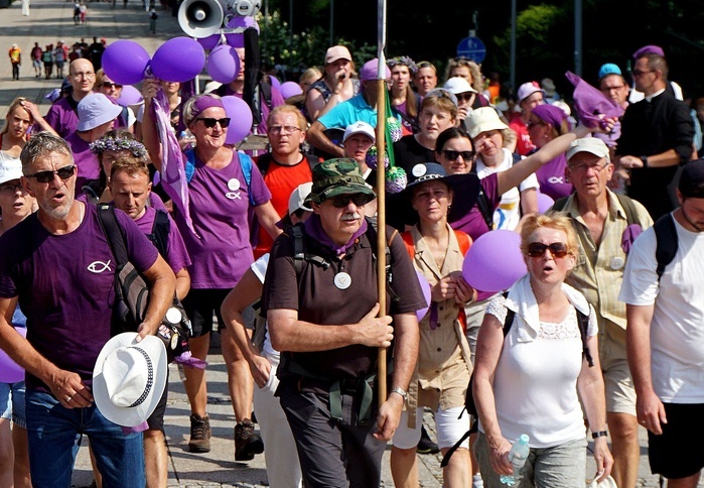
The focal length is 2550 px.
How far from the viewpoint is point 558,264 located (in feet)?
34.6

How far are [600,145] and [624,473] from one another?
65.1 inches

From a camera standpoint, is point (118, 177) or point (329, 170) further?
point (118, 177)

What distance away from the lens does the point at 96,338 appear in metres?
10.3

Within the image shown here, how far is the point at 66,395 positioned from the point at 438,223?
11.6 ft

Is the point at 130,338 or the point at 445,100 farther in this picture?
the point at 445,100

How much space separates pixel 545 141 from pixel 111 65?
329 centimetres

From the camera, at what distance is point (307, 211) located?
13.2m

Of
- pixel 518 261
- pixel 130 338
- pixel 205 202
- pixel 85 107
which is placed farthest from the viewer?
pixel 85 107

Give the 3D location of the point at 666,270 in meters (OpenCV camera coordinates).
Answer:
(1.39, 0.12, 11.28)

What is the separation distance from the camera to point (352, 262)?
10.6m

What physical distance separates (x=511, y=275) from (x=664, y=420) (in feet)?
5.35

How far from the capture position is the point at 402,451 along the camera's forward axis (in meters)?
12.9

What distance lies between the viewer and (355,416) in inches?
416

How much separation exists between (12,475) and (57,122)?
352 inches

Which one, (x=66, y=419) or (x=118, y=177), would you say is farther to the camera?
(x=118, y=177)

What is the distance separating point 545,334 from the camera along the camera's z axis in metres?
10.4

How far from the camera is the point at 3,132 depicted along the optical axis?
61.1 feet

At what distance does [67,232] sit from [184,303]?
551cm

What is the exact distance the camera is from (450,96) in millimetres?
16953

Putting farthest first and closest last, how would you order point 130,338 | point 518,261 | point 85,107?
1. point 85,107
2. point 518,261
3. point 130,338

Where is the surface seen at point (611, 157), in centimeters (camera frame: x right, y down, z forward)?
(194, -64, 1904)

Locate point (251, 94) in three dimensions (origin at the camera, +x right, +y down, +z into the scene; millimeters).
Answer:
(-830, -1232, 21049)
